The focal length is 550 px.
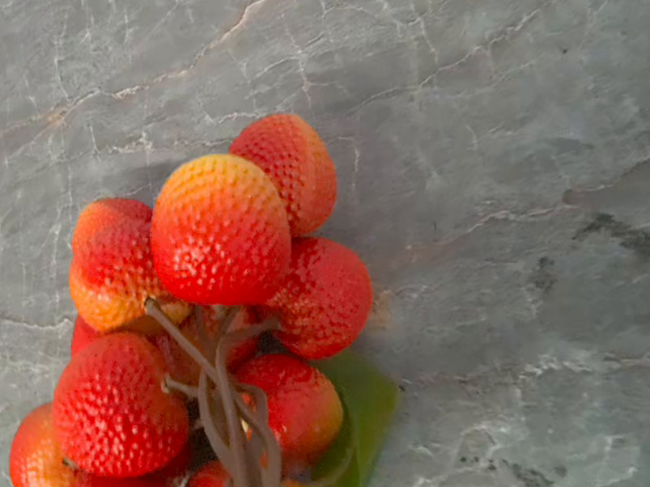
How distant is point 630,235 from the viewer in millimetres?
187

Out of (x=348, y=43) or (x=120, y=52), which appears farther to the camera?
(x=120, y=52)

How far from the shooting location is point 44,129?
256 mm

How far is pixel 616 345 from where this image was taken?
17.9 cm

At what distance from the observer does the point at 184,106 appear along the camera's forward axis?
9.37 inches

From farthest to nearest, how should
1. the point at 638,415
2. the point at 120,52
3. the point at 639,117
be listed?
the point at 120,52 → the point at 639,117 → the point at 638,415

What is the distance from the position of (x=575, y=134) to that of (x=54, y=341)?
0.212 metres

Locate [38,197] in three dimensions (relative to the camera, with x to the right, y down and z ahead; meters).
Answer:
(-0.141, -0.022, 0.247)

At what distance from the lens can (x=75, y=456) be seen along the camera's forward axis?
13.5 cm

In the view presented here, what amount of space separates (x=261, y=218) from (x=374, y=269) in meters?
0.072

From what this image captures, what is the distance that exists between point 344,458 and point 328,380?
24mm

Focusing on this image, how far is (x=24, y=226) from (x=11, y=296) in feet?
0.108

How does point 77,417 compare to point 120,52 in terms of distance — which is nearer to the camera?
point 77,417

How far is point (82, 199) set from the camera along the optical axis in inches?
9.42

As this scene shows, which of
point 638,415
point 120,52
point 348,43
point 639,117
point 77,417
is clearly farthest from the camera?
point 120,52

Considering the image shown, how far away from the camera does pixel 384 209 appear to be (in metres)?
0.206

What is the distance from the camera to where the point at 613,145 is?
19.5 cm

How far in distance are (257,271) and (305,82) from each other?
110 mm

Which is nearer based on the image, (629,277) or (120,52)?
(629,277)

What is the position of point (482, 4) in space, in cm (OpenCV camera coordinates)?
(5.2, -7.8, 21.7)

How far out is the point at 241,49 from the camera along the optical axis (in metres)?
0.238

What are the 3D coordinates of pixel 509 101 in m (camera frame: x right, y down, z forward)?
(0.058, -0.044, 0.206)

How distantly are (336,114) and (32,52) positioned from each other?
17.4cm
